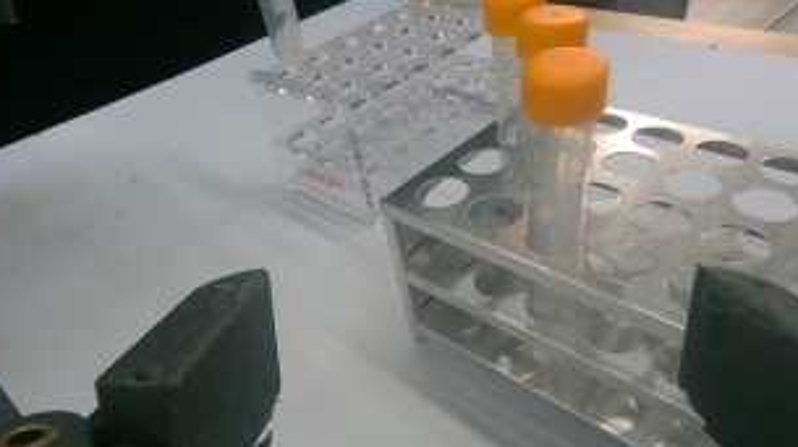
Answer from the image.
The orange cap at <563, 79> is approximately 1.9 centimetres in width.
Depth comparison of the orange cap at <563, 79> and the perforated metal rack at <702, 197>: the farther is the perforated metal rack.
Measured point to point, the perforated metal rack at <702, 197> and the orange cap at <563, 79> are 7.7 centimetres apart.
